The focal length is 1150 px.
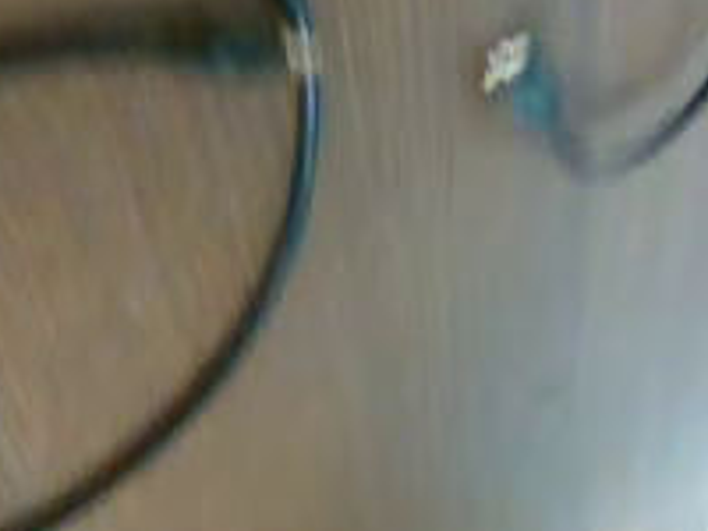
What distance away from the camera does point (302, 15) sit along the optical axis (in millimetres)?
284

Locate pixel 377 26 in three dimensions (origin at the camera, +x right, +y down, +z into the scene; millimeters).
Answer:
(4, -62, 308)

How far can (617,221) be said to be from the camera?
0.475 m

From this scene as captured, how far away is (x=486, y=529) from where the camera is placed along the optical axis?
531mm

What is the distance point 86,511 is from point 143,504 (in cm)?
2.2

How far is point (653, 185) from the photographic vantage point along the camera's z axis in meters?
0.483

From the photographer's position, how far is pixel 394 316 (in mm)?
385

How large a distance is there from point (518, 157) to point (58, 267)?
0.601ft

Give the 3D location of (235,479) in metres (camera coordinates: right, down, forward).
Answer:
(-0.038, 0.067, 0.361)

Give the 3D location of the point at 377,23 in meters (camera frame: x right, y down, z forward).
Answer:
(0.004, -0.063, 0.308)

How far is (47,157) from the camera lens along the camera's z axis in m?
0.243

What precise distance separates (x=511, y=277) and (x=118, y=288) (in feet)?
0.621

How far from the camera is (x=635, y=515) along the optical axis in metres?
0.677

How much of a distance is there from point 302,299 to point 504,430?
17.6cm

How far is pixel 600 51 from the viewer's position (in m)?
0.402

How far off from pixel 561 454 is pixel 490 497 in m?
0.050

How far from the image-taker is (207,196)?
28.8 cm
